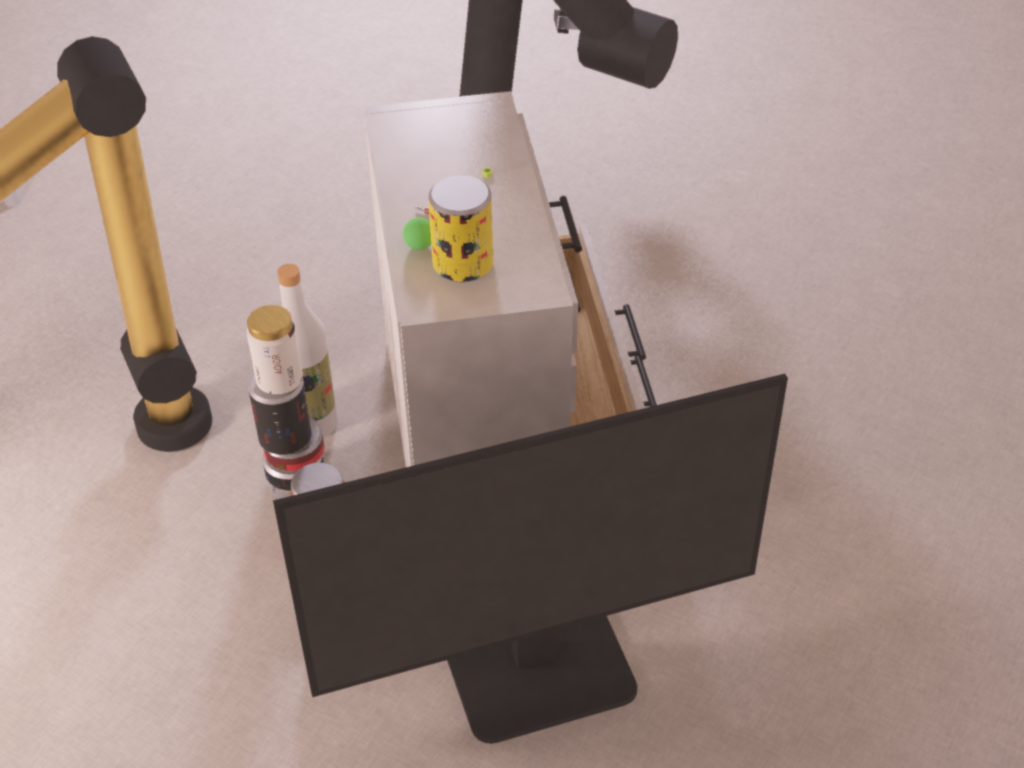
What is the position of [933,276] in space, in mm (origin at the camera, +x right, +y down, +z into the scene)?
(696, -178, 2434)

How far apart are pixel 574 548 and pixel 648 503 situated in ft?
0.337

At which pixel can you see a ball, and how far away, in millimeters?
(417, 233), 1788 millimeters

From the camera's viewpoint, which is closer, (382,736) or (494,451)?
(494,451)

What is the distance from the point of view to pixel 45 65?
2912 millimetres

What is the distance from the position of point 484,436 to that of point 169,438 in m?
0.544

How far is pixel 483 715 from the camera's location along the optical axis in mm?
1846

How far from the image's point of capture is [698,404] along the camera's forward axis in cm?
162.8

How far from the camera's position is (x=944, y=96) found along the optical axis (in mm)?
2796

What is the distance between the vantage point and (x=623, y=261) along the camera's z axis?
8.107 ft

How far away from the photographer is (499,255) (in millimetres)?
1808

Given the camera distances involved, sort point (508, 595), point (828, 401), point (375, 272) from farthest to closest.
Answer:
point (375, 272), point (828, 401), point (508, 595)

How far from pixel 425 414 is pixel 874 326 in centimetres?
87.1

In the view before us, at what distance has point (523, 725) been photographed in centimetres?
183.6

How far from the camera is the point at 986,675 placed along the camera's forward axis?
1.889 meters

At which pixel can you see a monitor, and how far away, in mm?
(531, 554), 1720 mm

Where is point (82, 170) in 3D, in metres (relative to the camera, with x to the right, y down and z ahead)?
(-0.778, -0.387, 2.669)

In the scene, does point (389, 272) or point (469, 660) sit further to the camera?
point (469, 660)

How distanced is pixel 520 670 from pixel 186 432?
0.632 metres
